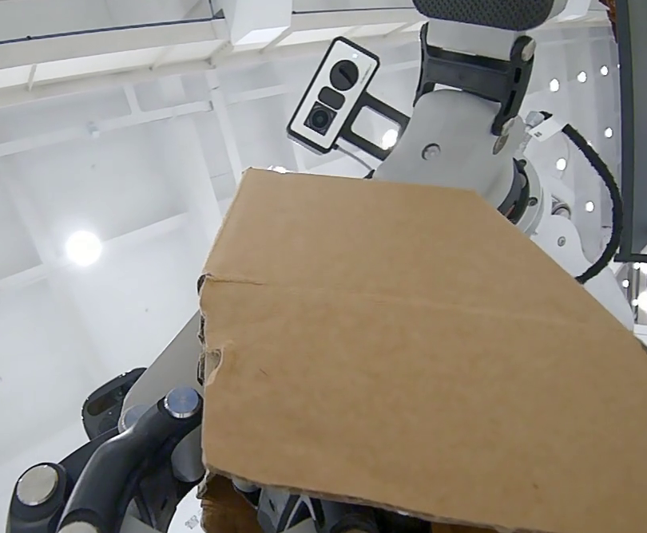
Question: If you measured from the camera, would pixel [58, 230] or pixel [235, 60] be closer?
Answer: pixel [58, 230]

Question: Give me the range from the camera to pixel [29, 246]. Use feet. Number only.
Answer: 9.9

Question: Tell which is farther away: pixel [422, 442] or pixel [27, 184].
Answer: pixel [27, 184]

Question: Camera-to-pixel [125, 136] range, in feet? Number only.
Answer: 11.1

